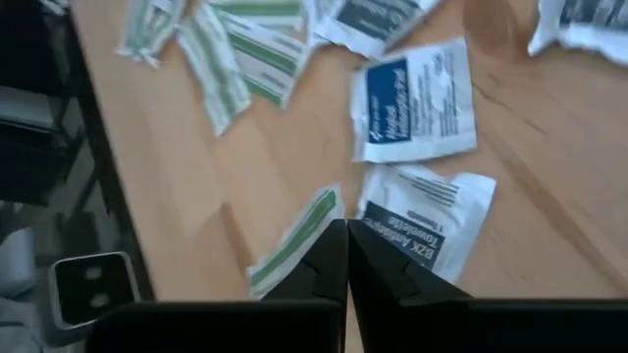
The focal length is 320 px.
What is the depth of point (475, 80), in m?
0.122
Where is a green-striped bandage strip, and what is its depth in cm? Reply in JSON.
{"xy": [203, 39], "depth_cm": 20.5}
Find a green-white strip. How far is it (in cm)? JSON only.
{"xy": [324, 210], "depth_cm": 15.4}
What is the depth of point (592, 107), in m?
0.103
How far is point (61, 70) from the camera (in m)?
0.318
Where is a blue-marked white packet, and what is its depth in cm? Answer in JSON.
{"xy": [424, 209], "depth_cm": 12.8}
